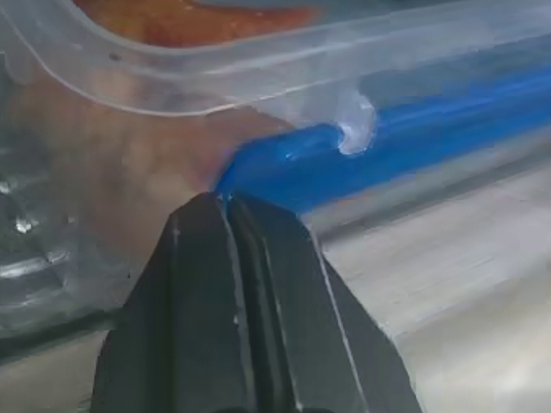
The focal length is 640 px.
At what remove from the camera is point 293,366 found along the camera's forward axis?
0.205 feet

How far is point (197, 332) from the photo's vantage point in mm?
64

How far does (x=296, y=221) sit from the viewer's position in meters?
0.082

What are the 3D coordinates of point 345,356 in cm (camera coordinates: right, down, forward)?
(0.7, 1.5, 6.6)

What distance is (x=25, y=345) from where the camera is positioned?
12.2 centimetres

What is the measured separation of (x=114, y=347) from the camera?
6.6 centimetres

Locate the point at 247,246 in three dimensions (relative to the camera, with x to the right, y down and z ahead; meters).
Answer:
(-0.003, 0.005, 0.076)

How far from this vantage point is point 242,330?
0.065 metres

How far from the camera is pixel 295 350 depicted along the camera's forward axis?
6.4 cm

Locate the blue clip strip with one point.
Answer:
[442,117]

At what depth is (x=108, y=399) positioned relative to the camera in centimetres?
6.1
